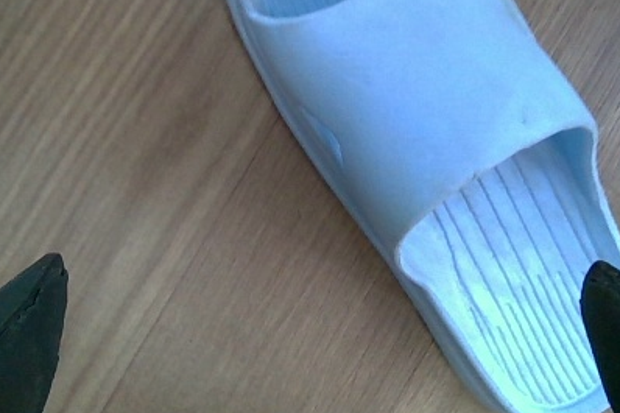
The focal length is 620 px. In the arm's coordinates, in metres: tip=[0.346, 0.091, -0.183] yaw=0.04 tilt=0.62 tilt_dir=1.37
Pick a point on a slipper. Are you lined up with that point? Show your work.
Slipper: at (408, 98)
Where the gripper would land, going straight down: (227, 220)
Offset right in the picture ≈ 0.048 m
Offset up in the picture ≈ 0.042 m
Picture right, in the arm's axes = (cos(yaw), sin(yaw)) = (cos(0.04), sin(0.04)) = (0.999, 0.040)
Picture up, in the arm's axes = (-sin(yaw), cos(yaw)) = (-0.040, 0.999)
Move = offset right × picture right + offset up × picture up = 0.048 × (0.999, 0.040) + 0.042 × (-0.040, 0.999) = (0.046, 0.044) m
Goal = tip + move = (0.346, 0.091) + (0.046, 0.044) = (0.392, 0.135) m
Distance to move = √(0.046² + 0.044²) = 0.064 m
Lined up (within 0.02 m)? 0.064 ≥ 0.02, so no
